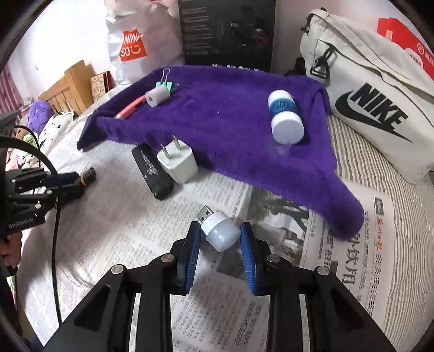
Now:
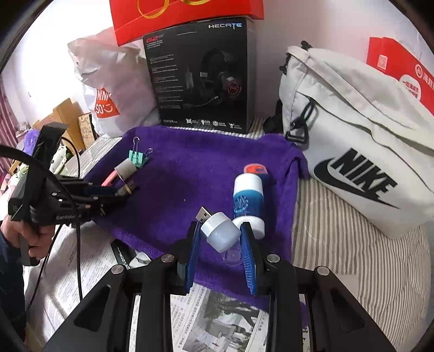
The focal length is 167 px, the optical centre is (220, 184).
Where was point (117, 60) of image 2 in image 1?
[150, 9]
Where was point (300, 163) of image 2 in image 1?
[324, 96]
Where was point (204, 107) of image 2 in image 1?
[232, 54]
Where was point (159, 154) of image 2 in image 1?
[186, 87]
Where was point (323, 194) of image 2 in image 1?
[344, 128]
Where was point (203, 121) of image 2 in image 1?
[228, 66]
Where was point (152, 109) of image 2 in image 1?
[178, 56]
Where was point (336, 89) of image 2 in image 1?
[351, 41]
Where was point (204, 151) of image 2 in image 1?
[233, 84]
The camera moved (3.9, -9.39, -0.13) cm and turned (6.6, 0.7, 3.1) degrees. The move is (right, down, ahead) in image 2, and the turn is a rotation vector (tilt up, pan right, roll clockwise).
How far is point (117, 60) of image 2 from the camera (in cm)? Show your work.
Same point in image 1: (150, 9)
Lens distortion: too large to triangulate
Depth: about 22.0 cm
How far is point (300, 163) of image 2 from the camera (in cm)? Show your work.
Same point in image 1: (324, 96)
Lens distortion: too large to triangulate
Depth: about 22.0 cm
